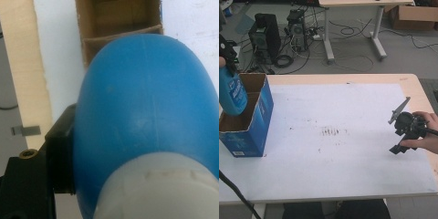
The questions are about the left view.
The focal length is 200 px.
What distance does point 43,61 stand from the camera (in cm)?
43.4

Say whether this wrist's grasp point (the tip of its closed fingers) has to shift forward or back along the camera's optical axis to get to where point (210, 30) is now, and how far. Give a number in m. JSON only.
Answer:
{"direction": "forward", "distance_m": 0.260}

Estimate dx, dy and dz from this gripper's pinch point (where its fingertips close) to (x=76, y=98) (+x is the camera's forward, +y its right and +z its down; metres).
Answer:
(0.325, -0.089, -0.032)

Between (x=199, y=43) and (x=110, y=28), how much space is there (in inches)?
6.96

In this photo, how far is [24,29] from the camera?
0.43 metres

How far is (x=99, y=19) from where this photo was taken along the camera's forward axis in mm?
386

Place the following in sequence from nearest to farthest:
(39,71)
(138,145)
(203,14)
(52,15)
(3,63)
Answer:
(138,145) → (203,14) → (52,15) → (39,71) → (3,63)

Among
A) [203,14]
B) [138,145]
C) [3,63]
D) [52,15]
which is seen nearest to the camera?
[138,145]

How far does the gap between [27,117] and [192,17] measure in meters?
0.41

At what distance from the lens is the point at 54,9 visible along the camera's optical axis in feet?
1.34

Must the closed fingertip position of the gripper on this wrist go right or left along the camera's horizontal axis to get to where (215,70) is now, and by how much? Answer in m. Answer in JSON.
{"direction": "right", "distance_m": 0.197}

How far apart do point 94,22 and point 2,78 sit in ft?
3.17

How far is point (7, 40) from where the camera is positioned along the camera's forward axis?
17.43 inches

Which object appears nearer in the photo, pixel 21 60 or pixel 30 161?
pixel 30 161

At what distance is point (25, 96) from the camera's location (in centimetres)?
46.1

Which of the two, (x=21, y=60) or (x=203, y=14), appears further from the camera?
(x=21, y=60)

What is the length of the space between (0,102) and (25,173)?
1260mm

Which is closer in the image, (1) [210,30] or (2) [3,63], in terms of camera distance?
(1) [210,30]

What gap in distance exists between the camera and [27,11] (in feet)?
1.38

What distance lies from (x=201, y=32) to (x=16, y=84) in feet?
1.34

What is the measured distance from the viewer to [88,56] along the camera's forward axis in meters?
0.25

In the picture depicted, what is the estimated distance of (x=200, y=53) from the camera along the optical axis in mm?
382

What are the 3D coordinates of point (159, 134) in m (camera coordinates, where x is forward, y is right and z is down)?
(0.066, 0.017, 0.008)

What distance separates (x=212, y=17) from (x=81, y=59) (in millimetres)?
271

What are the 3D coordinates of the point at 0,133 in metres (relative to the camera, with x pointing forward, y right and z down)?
(1.207, -0.641, 0.143)

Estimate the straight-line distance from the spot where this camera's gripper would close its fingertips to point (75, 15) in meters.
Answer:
0.36

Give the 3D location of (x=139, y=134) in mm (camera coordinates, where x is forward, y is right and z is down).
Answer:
(66, 10, 8)
